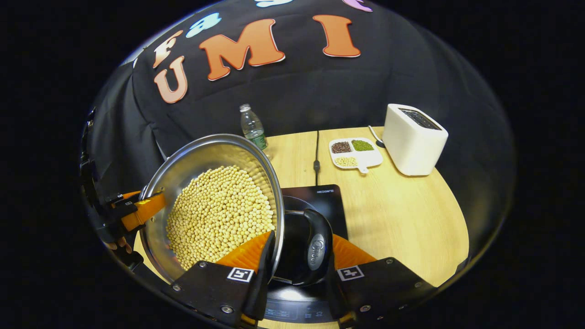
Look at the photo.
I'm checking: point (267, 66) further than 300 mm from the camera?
yes
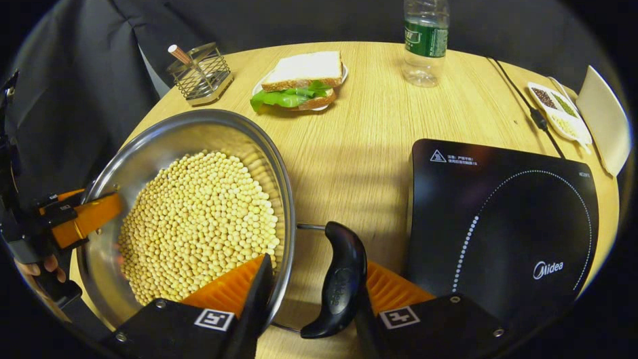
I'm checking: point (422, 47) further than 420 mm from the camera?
no
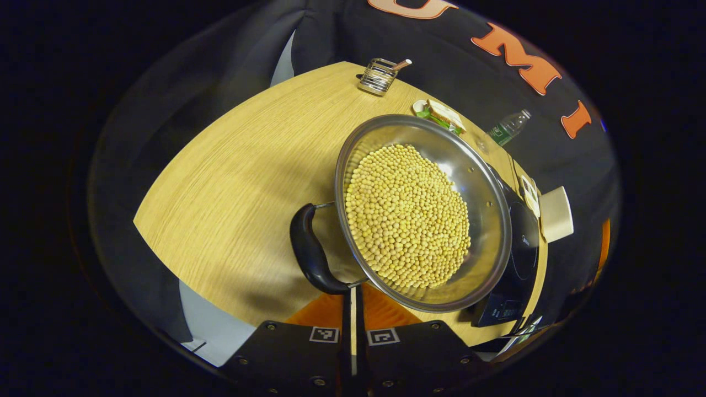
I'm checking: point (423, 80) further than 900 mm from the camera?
no
